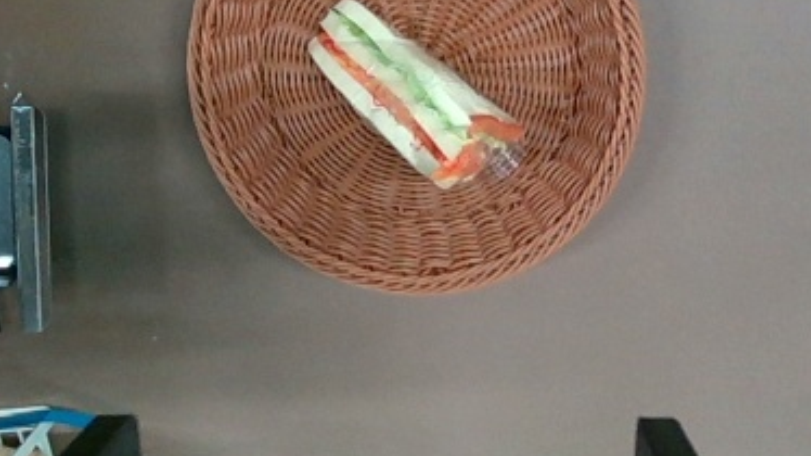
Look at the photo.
To aim straight at the sandwich, how far up or down in the tool frame should the gripper travel in centimeters? up by 3.7
Do I correct left or right to get aligned with the round reddish-brown wicker basket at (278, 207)? left
Tell me how much farther the gripper must advance to line up with the sandwich. I need it in centimeters. 34.3
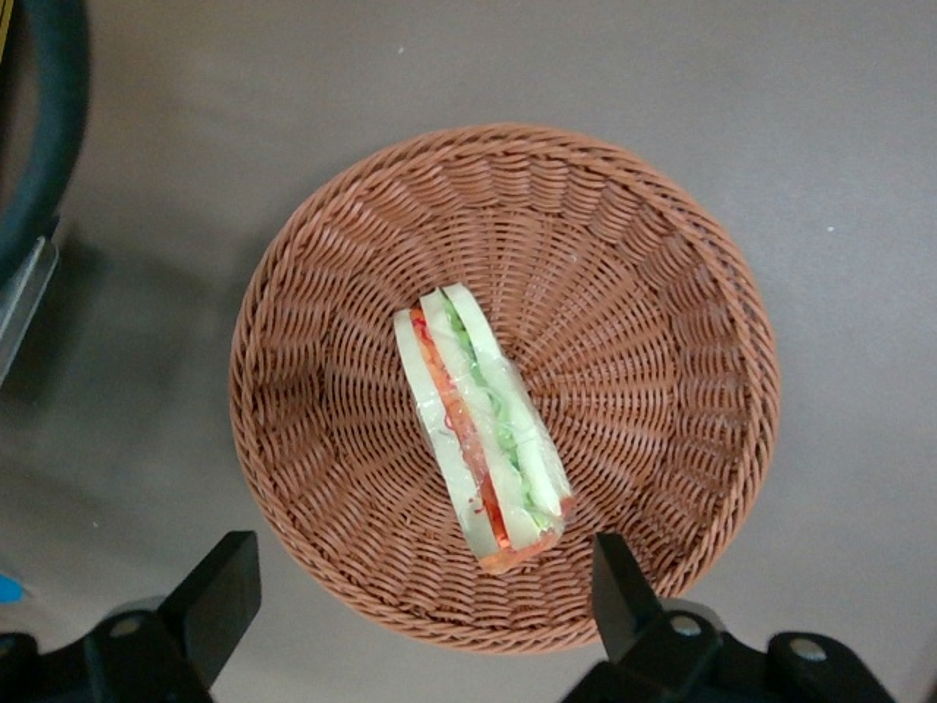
To aim straight at the round reddish-brown wicker basket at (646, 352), how far up or down in the tool frame should the gripper travel in centimeters? up by 2.8
Do I correct left or right to get aligned with the sandwich? right
Tell me how much farther the gripper must advance to line up with the round reddish-brown wicker basket. I need it in centimeters. 17.2
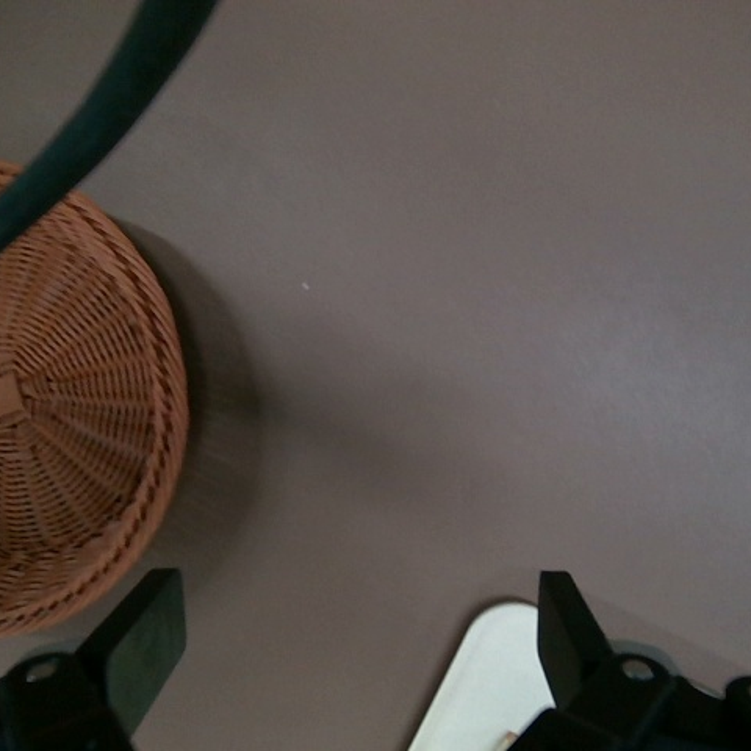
To aim straight at the tray at (493, 687), how far up or down in the tool frame should the gripper travel in centimeters? down by 17.8
Do I correct left or right to get aligned with the basket at (24, 407)? left
Tell me how much farther the gripper must advance to line up with the tray at (493, 687). I need it in centimeters. 19.7
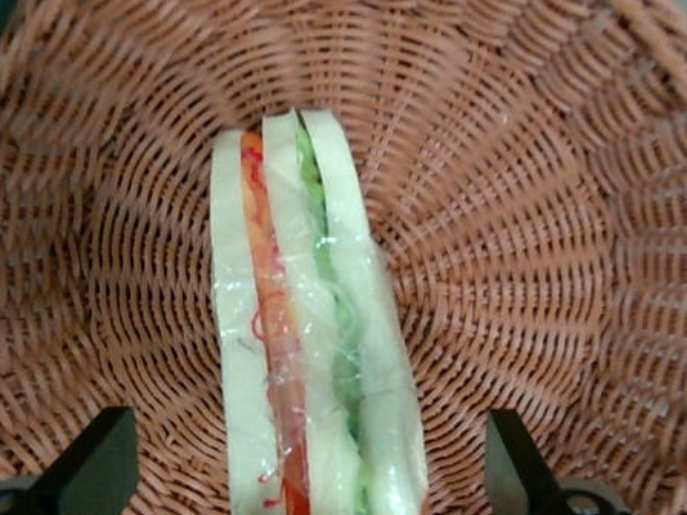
To aim straight at the sandwich, how far up or down in the tool frame should the gripper travel in centimeters? up by 1.2
Do I correct left or right to get aligned with the basket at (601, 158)? right
Tell me how much farther the gripper must advance to line up with the basket. I need it in centimeters. 7.2
